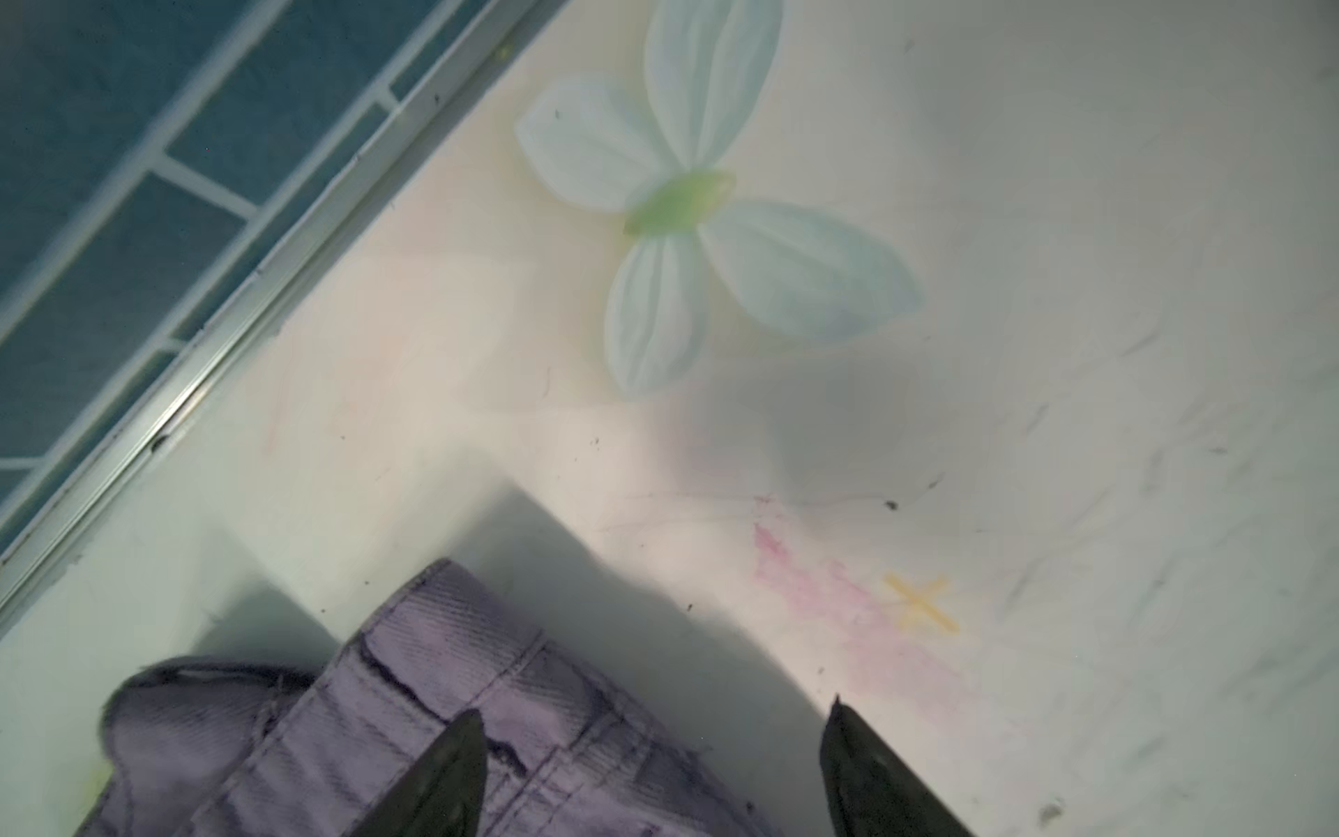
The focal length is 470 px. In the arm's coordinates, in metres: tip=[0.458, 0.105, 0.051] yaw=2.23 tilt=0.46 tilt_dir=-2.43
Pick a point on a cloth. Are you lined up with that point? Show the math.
Cloth: pixel (244, 751)
Going straight down, the gripper lands at: (660, 626)
Offset right in the picture ~ -0.109 m
Offset up in the picture ~ -0.025 m
Picture right, in the arm's axes = (cos(yaw), sin(yaw)) = (cos(2.23), sin(2.23)) = (-0.612, 0.790)
Picture up, in the arm's axes = (-sin(yaw), cos(yaw)) = (-0.790, -0.612)
Move = offset right * picture right + offset up * picture up = -0.109 * (-0.612, 0.790) + (-0.025) * (-0.790, -0.612) = (0.086, -0.071) m
Target = tip + move = (0.458, 0.105) + (0.086, -0.071) = (0.544, 0.034) m
Distance to move = sqrt(0.086**2 + (-0.071)**2) = 0.112 m
Lined up (within 0.02 m)? 0.112 >= 0.02, so no
